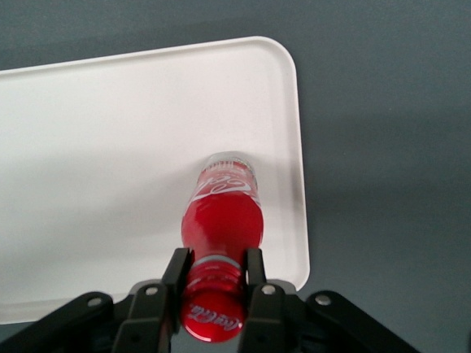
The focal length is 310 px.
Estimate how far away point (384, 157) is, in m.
0.306
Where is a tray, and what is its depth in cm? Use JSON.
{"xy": [89, 150], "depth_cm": 29.8}
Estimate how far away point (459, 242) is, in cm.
33.2
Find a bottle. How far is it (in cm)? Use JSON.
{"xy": [222, 223], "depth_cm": 15.9}
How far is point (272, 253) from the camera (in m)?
0.328
